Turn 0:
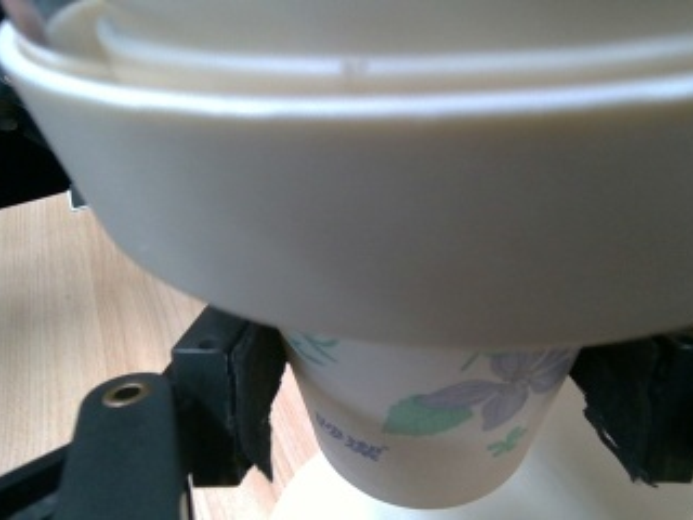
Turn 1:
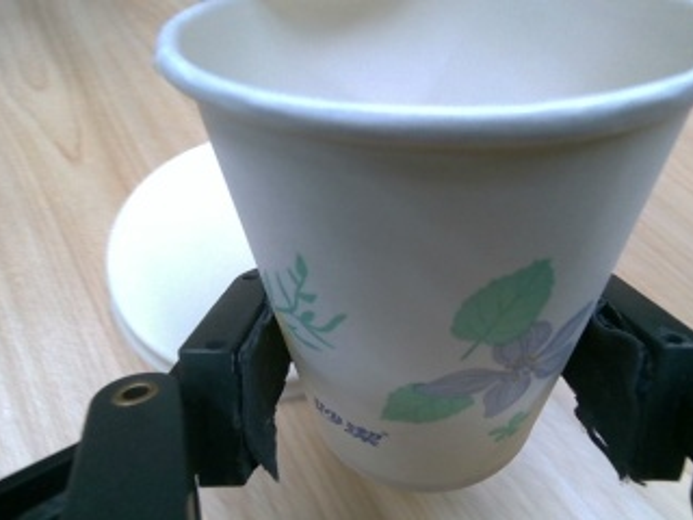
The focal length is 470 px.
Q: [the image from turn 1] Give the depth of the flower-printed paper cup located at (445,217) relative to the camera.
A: 43mm.
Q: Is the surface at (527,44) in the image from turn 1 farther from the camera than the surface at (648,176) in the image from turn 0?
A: Yes.
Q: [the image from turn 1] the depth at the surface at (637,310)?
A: 74mm.
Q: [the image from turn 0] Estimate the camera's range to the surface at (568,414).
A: 151mm.
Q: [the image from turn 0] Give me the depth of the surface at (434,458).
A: 79mm.
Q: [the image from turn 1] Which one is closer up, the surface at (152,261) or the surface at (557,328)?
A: The surface at (557,328).
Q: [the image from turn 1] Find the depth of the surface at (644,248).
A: 174mm.
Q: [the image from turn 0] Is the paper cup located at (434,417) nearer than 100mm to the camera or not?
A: Yes.
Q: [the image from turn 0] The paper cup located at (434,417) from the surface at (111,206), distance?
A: 54mm.
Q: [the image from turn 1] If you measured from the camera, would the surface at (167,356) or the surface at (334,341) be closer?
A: The surface at (334,341).
